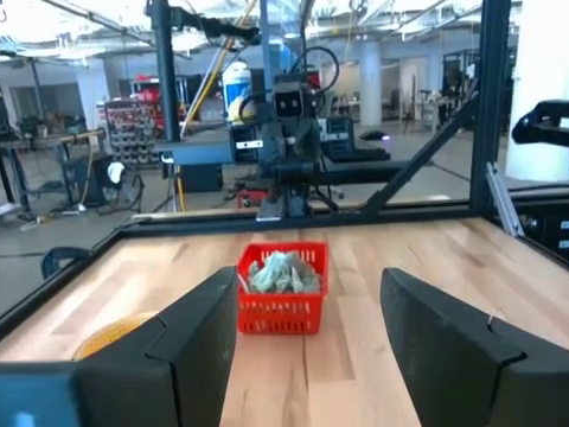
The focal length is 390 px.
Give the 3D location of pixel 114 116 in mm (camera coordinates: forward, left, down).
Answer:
(3341, 1501, -850)

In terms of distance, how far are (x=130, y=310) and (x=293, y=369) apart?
0.631 feet

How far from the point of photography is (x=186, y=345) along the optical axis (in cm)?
6.3

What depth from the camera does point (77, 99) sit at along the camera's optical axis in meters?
3.509

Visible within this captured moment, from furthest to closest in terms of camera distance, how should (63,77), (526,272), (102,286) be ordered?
(63,77) → (102,286) → (526,272)

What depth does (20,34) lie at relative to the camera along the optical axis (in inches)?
128.58

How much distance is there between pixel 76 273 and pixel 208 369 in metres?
0.485

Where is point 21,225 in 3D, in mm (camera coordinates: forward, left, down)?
(2926, 2054, 98)

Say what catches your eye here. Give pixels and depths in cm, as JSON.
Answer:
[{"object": "basket", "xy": [281, 311], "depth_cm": 35.1}]

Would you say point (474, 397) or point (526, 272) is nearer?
point (474, 397)

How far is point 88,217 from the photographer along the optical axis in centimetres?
298.0

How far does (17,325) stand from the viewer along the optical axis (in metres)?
0.389

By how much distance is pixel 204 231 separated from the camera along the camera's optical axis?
0.584 metres

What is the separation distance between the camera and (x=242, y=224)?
0.590m

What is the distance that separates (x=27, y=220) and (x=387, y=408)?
3.542 metres

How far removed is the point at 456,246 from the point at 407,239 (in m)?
0.063

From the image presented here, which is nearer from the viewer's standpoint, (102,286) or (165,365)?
(165,365)

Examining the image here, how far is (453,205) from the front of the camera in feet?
2.000
